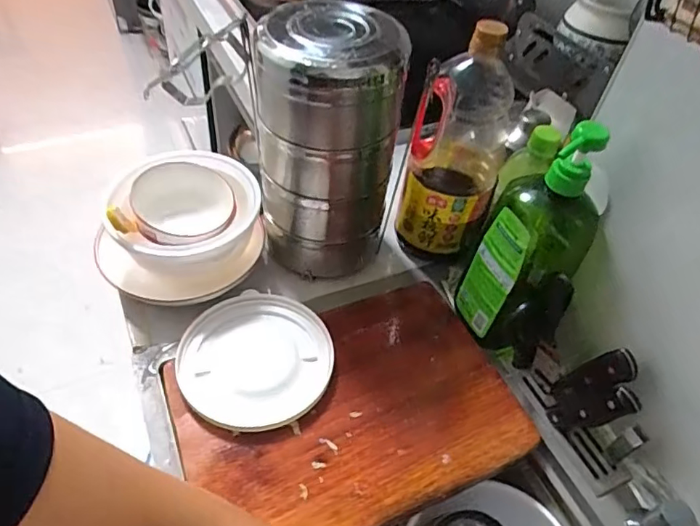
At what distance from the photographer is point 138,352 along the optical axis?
0.573m

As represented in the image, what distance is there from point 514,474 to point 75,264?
1485 mm

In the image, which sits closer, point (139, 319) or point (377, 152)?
point (377, 152)

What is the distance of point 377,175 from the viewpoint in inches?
22.43

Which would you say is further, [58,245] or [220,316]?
[58,245]

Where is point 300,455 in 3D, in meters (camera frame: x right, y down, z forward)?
(-0.048, 0.186, 0.504)

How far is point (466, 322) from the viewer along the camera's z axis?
0.624m

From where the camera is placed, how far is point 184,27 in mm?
1734

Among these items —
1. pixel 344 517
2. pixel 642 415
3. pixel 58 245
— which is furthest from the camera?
pixel 58 245

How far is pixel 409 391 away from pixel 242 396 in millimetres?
179

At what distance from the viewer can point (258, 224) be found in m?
0.627

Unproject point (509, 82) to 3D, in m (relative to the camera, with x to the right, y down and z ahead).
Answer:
(0.172, -0.194, 0.560)

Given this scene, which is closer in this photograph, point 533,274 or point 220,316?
point 533,274

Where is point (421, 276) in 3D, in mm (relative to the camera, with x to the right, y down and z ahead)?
(94, 18, 683)

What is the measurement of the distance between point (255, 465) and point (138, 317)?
0.230 metres

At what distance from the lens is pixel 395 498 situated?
19.15 inches

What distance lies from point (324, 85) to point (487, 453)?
390 millimetres

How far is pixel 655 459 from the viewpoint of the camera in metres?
0.534

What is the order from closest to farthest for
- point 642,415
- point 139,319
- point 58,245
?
1. point 642,415
2. point 139,319
3. point 58,245

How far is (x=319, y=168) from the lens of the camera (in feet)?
1.746

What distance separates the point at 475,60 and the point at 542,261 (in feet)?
0.726

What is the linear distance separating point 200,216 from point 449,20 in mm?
645

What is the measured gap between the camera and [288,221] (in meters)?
0.610
